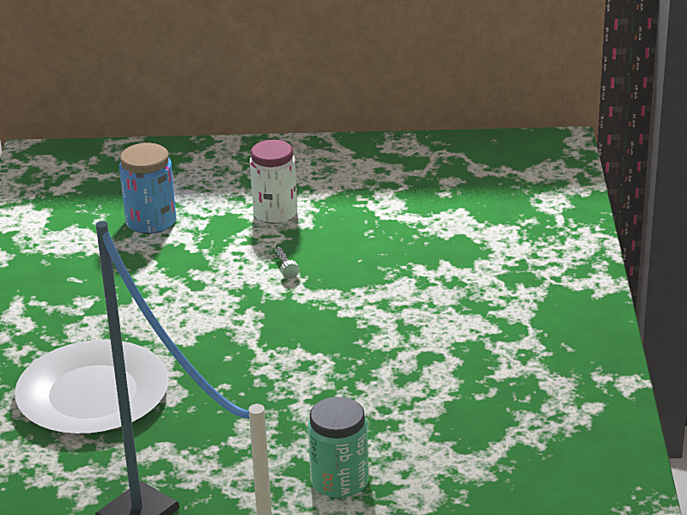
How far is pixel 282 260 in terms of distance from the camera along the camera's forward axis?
278.4cm

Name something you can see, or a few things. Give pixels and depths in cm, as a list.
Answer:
- plate (88, 386): 254.4 cm

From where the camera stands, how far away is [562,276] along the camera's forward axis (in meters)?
2.75

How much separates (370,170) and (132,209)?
43.6 centimetres

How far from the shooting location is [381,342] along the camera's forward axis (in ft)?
8.59

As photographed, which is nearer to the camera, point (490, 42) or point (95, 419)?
point (95, 419)

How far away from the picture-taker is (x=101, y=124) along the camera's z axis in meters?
3.16

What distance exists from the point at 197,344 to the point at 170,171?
0.36 metres

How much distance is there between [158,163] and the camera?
2.83m

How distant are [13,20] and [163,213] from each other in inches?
18.51

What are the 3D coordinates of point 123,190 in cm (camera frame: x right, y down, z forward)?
(-36.0, -10.9, 286.7)

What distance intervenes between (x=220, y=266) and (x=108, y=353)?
0.936 ft

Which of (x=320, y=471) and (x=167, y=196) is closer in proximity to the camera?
(x=320, y=471)

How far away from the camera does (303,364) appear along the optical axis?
258.0 centimetres

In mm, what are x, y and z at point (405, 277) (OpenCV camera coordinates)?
(98, 32, 2762)

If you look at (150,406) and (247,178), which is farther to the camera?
(247,178)

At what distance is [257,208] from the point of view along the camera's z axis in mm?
2898

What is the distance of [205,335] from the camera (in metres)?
2.65
